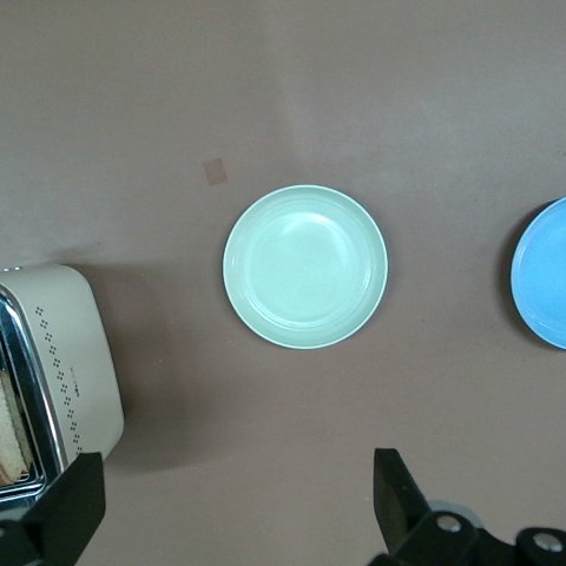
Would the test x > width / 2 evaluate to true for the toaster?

no

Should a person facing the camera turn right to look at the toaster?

yes

